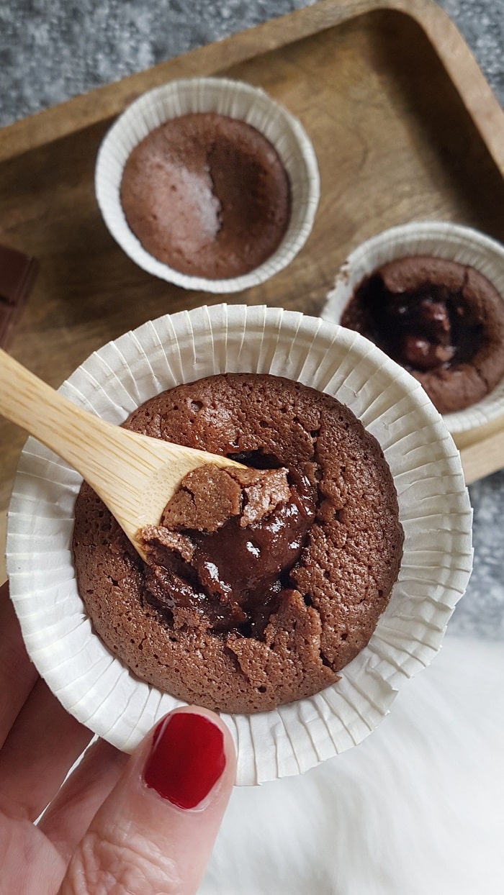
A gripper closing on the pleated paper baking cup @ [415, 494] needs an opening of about 0.075 m.
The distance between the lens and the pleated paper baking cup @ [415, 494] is 0.168 m.
